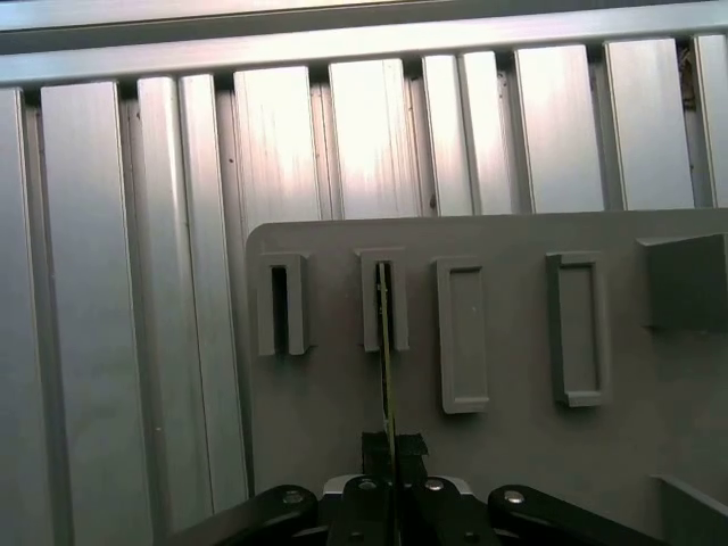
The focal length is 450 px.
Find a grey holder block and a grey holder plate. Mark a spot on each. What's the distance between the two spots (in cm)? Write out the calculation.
Grey holder block: pixel (577, 289), depth ≈ 17.2 cm
Grey holder plate: pixel (537, 378), depth ≈ 17.9 cm
Gap across the image ≈ 3.8 cm
Depth gap = 17.9 − 17.2 = 0.7 cm
Distance = √(gap across the image² + depth gap²) = √(3.8² + 0.7²) = 3.9 cm
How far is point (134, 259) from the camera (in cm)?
18.5
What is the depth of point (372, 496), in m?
0.106
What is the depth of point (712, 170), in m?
0.191
